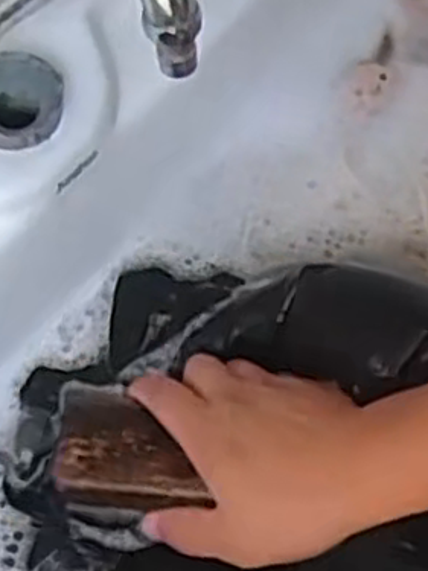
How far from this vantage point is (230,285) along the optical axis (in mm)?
619

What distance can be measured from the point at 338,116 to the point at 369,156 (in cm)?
3.5

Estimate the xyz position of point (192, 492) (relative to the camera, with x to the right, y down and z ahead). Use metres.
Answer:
(-0.011, 0.108, 0.526)

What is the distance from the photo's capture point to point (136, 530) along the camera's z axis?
0.546 metres

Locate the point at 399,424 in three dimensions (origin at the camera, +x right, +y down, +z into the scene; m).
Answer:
(0.085, 0.063, 0.457)

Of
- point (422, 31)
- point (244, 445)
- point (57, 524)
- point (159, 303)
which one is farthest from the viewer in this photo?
point (422, 31)

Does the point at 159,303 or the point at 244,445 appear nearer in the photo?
the point at 244,445

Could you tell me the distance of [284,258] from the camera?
63.2 centimetres

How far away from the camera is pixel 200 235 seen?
640mm

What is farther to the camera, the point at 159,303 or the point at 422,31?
the point at 422,31

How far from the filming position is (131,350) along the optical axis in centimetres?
59.7

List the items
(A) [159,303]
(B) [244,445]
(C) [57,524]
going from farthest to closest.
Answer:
(A) [159,303]
(C) [57,524]
(B) [244,445]

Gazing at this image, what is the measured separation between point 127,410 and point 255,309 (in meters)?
0.093

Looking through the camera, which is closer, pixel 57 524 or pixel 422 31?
pixel 57 524

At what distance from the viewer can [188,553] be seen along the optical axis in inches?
20.52

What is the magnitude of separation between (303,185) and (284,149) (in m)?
0.030

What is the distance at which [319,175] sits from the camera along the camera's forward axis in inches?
25.84

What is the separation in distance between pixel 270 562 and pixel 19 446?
16.8 cm

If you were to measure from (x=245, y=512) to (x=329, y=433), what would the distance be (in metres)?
0.056

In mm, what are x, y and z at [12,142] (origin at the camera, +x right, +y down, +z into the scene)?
(-102, -73, 509)

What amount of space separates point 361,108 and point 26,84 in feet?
0.812

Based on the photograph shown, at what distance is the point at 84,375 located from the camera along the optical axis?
58.9 cm

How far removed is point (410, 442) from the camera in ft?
1.444
